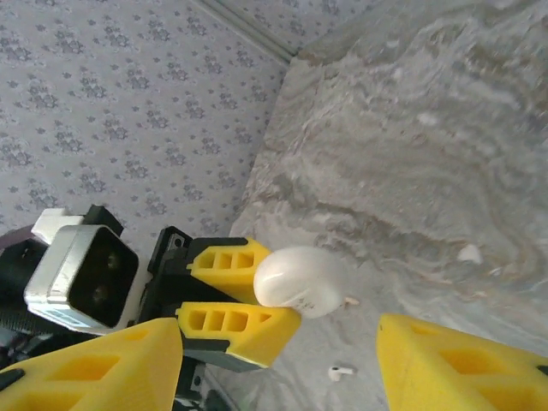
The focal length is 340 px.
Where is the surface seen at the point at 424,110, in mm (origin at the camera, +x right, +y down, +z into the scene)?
(185, -118, 413)

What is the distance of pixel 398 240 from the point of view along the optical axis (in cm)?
37.8

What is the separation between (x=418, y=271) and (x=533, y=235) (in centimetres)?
10.7

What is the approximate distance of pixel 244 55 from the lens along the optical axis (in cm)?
79.8

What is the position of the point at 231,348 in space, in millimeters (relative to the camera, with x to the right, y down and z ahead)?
(-22, 70, 163)

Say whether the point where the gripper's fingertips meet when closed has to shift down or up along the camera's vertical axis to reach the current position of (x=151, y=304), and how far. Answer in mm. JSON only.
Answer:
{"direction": "down", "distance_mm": 26}

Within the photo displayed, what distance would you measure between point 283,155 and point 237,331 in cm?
52.2

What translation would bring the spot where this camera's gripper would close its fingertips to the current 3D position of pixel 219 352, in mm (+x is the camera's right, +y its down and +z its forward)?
(-29, 37, 71)

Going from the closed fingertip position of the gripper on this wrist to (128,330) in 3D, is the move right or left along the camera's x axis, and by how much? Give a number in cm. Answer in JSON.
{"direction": "left", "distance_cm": 3.8}

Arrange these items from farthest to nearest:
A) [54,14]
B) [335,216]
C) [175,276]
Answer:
[54,14]
[335,216]
[175,276]

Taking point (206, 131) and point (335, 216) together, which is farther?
point (206, 131)

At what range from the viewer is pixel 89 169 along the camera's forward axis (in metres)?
0.65

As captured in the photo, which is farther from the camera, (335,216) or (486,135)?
(335,216)

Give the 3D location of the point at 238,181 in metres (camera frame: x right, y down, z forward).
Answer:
(-0.089, -0.057, 0.802)

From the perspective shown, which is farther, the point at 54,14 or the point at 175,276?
the point at 54,14

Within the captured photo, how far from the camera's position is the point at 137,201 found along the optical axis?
0.69 metres

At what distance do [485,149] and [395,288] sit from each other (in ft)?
0.56

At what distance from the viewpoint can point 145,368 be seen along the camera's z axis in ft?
0.23

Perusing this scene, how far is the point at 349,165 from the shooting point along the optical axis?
0.49m

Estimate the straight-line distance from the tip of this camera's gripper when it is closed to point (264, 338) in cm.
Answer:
8.2

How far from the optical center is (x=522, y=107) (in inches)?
12.41

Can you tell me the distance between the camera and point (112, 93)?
0.66 metres

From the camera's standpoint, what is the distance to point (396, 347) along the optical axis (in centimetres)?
7.9

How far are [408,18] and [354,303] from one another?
42.7 cm

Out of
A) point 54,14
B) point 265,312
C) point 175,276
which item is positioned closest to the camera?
point 265,312

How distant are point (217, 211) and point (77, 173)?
29.4 centimetres

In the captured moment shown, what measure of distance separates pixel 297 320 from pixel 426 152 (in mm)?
296
